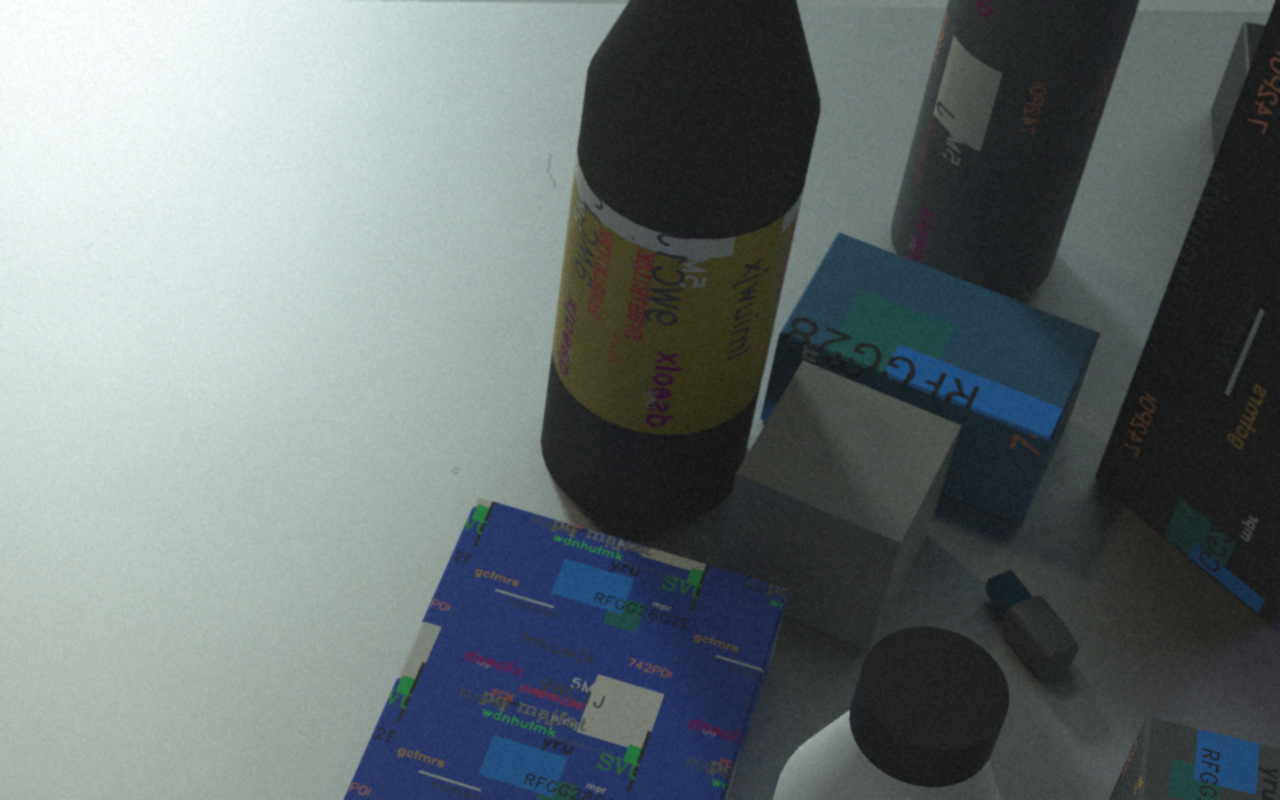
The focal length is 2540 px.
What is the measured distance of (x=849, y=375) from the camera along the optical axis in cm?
72.9

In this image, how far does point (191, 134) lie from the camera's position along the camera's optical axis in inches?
32.00

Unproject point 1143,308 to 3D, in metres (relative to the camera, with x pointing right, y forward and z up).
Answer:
(0.160, 0.808, 0.029)

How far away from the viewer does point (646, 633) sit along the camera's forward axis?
2.158 feet

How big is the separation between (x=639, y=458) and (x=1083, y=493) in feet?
0.461

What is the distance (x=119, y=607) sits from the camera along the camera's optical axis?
686 mm

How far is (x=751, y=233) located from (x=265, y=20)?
273 mm

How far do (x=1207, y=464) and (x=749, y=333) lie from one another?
5.54 inches

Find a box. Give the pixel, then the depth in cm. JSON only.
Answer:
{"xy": [944, 363], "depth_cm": 72.9}

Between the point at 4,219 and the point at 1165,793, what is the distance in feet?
1.467

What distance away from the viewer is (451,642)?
2.129ft

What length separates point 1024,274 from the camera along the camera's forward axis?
79.1 cm

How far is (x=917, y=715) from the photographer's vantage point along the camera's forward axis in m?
0.499

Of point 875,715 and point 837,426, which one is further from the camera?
point 837,426

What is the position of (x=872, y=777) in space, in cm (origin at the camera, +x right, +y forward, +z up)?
(4.7, 51.1, -7.6)

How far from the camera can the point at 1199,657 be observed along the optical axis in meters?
0.716

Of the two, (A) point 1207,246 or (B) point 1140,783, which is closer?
(B) point 1140,783

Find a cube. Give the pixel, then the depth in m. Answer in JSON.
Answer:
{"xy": [837, 500], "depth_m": 0.677}

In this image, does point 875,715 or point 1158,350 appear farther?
point 1158,350
